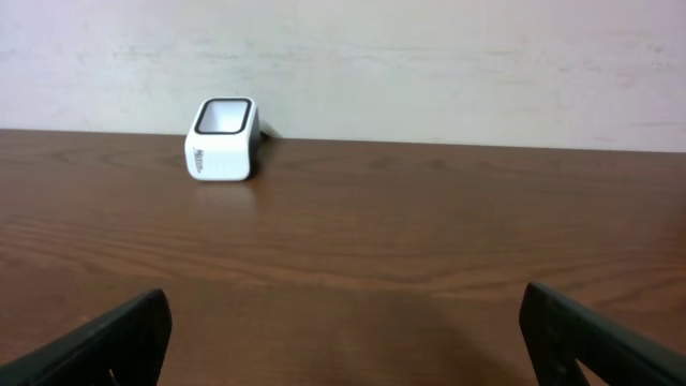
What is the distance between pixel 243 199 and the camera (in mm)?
444

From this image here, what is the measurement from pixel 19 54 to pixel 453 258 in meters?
0.76

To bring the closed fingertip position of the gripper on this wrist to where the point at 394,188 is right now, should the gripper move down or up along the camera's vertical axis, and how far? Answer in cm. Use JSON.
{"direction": "up", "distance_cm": 3.9}

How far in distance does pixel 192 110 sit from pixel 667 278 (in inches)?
26.15

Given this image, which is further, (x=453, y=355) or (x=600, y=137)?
(x=600, y=137)

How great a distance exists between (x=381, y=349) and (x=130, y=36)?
593mm

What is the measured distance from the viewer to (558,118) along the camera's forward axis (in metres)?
0.54

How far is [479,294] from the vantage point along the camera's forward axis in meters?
0.31

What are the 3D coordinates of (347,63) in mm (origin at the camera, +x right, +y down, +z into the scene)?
(12, -198, 538)

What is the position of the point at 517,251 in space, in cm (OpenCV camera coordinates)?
(18.1, 6.1, 35.3)

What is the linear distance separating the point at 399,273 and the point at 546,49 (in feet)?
1.34

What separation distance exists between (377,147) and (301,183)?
16.4 centimetres

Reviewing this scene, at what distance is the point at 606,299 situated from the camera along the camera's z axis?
298mm

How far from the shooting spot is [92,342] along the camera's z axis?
0.225 feet

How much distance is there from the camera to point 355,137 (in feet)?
1.96

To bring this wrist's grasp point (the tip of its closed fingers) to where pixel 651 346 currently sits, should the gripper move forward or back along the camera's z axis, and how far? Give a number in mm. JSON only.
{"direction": "back", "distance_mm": 32}

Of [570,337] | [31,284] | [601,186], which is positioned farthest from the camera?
[601,186]

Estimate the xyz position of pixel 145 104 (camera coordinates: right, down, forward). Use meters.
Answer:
(-0.342, -0.153, 0.606)

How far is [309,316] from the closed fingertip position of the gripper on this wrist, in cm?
20.6

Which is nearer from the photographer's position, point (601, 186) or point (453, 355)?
point (453, 355)

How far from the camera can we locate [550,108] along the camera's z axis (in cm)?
53.8

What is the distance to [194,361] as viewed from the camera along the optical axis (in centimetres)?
25.4

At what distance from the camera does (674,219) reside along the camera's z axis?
1.307ft

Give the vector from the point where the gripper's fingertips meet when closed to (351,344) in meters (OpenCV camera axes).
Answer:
(0.009, 0.082, 0.169)

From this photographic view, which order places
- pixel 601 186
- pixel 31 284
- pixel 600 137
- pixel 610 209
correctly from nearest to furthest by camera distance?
pixel 31 284
pixel 610 209
pixel 601 186
pixel 600 137

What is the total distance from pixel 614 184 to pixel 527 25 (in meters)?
0.25

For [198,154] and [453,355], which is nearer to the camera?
[453,355]
